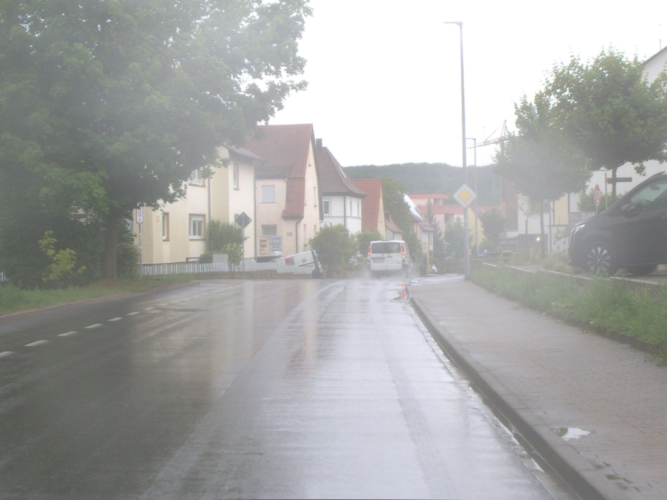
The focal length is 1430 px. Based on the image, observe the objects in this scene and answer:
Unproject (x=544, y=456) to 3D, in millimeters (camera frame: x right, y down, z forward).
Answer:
(1451, 1408, 9828)

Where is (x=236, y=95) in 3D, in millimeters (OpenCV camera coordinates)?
(-2942, -4645, 43254)

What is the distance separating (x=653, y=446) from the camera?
373 inches

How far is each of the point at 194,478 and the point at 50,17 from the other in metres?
34.2

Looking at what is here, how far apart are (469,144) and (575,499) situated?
37097 millimetres

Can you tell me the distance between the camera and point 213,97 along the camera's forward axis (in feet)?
133

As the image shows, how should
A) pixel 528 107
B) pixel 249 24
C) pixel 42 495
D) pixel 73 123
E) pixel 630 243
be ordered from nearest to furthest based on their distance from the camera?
pixel 42 495
pixel 630 243
pixel 73 123
pixel 249 24
pixel 528 107

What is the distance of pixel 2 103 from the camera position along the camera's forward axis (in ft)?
138

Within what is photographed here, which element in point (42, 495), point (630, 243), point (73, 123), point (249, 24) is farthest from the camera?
point (249, 24)

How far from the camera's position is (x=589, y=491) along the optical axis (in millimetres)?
8174

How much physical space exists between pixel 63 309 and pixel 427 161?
2039 cm

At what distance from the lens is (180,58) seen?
41.4 metres

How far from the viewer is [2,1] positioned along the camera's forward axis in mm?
42779

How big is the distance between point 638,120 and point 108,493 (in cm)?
2242

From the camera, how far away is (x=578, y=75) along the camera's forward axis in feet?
101

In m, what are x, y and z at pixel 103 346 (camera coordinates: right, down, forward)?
(-6.55, 2.73, 40.60)

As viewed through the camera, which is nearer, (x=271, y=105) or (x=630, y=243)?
(x=630, y=243)

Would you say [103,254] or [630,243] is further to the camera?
[103,254]

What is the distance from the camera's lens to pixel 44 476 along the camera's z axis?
8886 mm

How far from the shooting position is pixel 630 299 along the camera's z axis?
64.2 feet

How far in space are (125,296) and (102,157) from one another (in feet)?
43.1

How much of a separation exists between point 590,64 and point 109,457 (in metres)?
22.7
